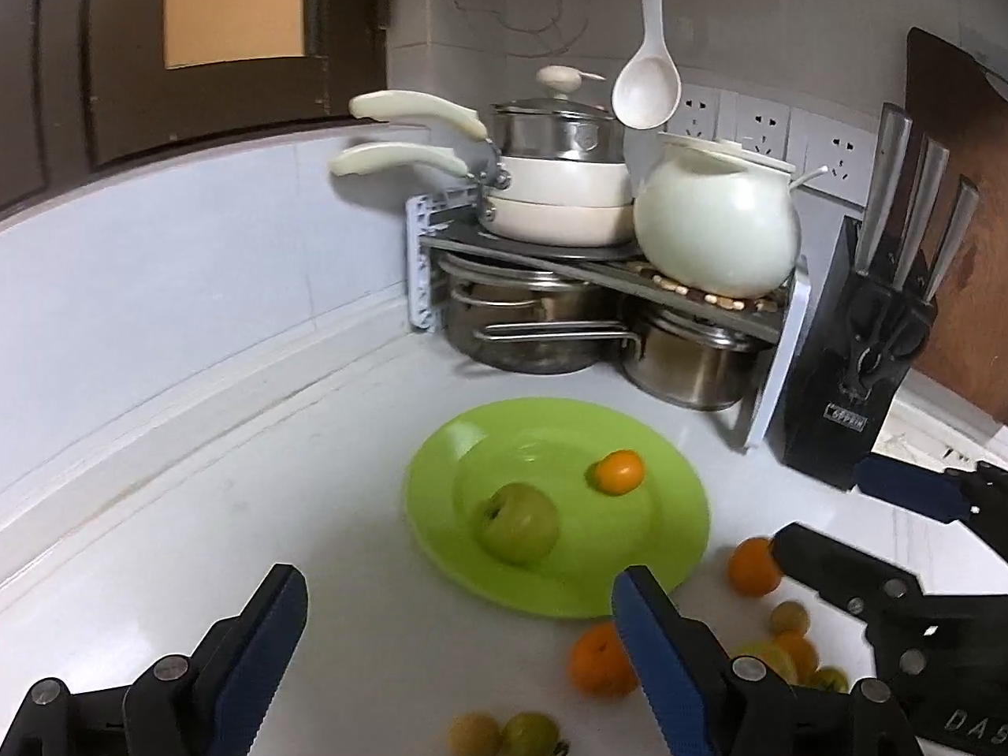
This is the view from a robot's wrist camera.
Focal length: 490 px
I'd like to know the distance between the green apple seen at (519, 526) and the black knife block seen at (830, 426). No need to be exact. 31 centimeters
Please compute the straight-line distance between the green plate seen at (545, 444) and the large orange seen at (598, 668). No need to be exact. 21 centimeters
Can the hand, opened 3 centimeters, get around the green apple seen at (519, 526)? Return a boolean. False
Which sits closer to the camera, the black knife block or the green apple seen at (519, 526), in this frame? The green apple
